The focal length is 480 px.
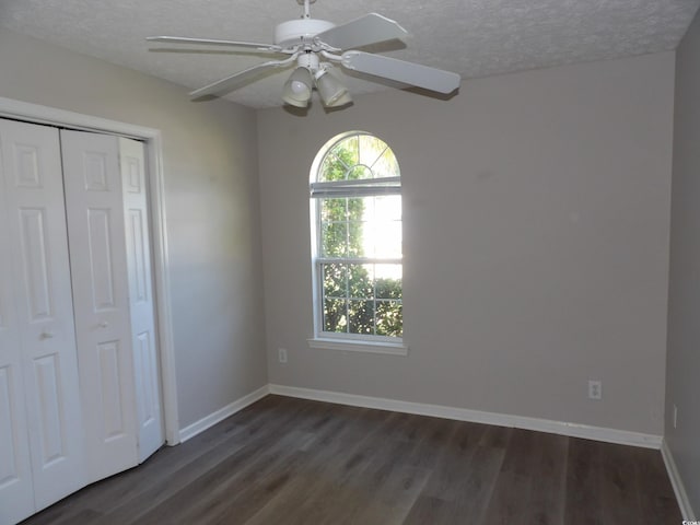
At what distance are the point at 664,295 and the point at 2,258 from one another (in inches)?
149

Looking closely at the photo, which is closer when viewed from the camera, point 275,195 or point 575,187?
point 575,187

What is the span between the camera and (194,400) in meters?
3.55

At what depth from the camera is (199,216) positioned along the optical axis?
3.60 m

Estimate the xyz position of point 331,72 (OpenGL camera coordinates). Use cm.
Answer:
(-7, 76, -191)

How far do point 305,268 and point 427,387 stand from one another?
141 centimetres

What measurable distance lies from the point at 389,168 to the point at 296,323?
1.56m

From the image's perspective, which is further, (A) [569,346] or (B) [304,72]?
(A) [569,346]

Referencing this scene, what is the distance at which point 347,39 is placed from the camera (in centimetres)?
157

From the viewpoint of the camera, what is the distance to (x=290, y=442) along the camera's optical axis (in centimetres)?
338

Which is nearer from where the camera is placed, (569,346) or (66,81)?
(66,81)

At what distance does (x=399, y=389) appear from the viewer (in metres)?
3.86

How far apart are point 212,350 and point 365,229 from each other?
158 cm

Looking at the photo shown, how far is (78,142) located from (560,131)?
9.90ft

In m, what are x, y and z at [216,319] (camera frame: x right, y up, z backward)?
(-1.06, -0.46, -3.78)

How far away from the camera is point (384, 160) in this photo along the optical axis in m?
3.87

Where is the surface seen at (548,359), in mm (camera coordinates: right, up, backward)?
(1393, -679, -3344)

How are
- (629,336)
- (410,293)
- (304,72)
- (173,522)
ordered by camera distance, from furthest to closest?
(410,293)
(629,336)
(173,522)
(304,72)

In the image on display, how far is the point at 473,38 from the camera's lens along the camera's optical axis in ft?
8.68

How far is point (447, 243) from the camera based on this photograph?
3576mm

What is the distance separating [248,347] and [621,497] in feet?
9.45

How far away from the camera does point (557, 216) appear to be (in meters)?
3.25

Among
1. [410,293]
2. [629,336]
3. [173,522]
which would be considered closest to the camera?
[173,522]
